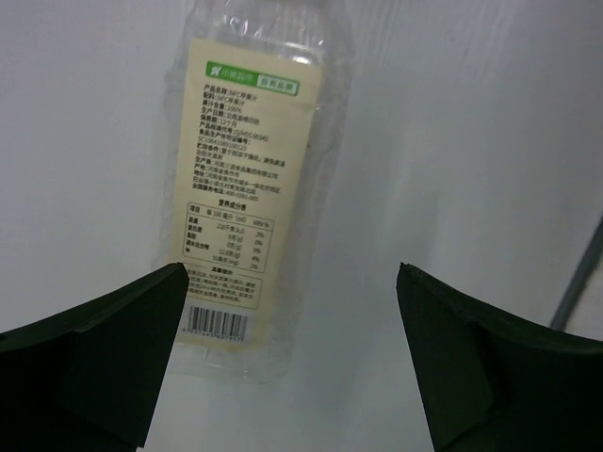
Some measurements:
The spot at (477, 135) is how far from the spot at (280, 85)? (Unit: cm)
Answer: 13.9
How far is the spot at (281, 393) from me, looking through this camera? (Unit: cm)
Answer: 29.6
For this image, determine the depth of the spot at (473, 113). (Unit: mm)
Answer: 217
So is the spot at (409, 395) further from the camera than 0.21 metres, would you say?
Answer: yep
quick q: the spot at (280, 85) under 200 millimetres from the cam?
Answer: yep
